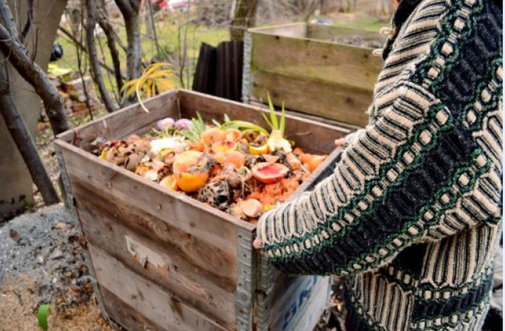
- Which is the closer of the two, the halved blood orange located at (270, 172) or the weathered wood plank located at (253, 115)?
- the halved blood orange
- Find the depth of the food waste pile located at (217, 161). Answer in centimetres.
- approximately 155 centimetres
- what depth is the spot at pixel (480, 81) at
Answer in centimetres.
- approximately 100 centimetres
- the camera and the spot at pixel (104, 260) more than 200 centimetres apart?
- nope
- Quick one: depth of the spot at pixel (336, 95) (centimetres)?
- approximately 246 centimetres
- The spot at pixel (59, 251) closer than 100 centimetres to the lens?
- nope
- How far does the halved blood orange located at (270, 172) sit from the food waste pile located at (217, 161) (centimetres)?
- approximately 14 centimetres
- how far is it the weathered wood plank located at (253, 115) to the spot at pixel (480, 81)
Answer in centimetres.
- approximately 90 centimetres
